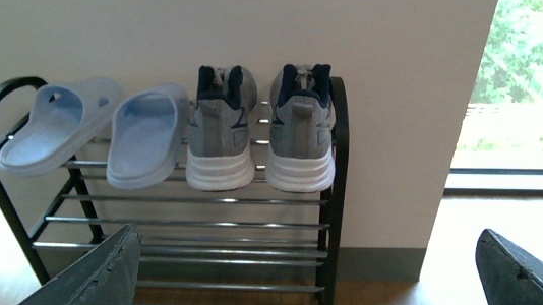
Query: The shoe rack at pixel (336,154), relative to the gripper: left side or right side?
Result: right
Query: how far is the shoe rack at pixel (336,154) in front of gripper along the direction its pointing
I need it in cm.
Result: 31.4
